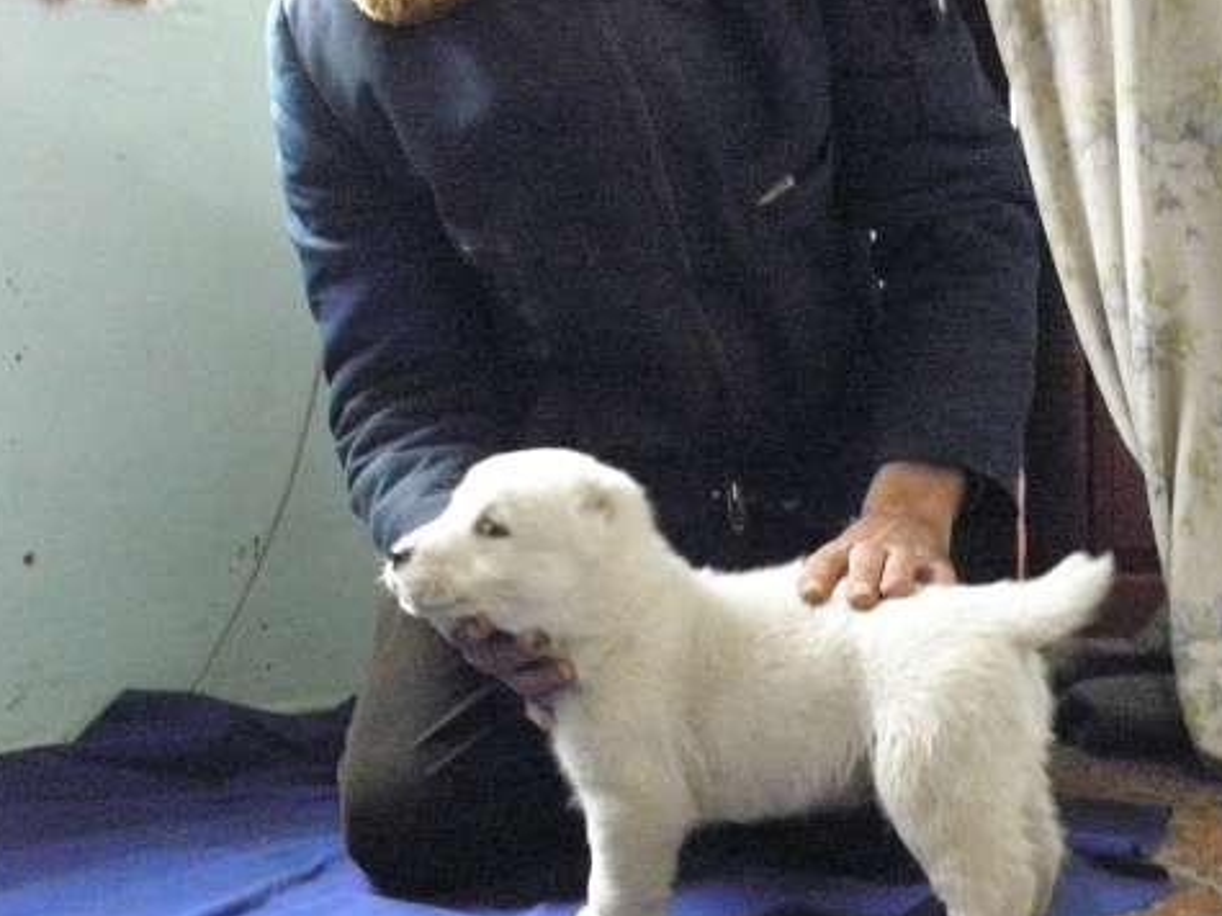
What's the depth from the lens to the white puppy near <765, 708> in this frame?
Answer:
Its depth is about 154.0 cm.
